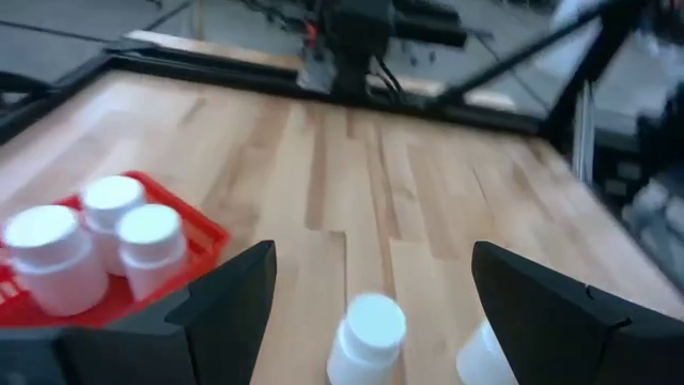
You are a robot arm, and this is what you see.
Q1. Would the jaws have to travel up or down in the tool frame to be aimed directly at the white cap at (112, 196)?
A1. down

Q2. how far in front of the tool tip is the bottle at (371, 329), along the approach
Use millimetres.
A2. 63 mm

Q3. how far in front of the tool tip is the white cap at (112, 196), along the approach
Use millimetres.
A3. 121 mm

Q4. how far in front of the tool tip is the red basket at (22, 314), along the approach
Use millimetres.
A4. 94 mm

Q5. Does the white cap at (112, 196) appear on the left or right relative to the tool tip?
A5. left

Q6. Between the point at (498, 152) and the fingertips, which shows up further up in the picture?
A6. the point at (498, 152)

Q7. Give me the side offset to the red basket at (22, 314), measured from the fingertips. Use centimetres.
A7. left by 22.9 cm

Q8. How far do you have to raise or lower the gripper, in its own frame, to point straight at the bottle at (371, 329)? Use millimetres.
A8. down by 84 mm

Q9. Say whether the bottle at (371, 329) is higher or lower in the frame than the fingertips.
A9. lower

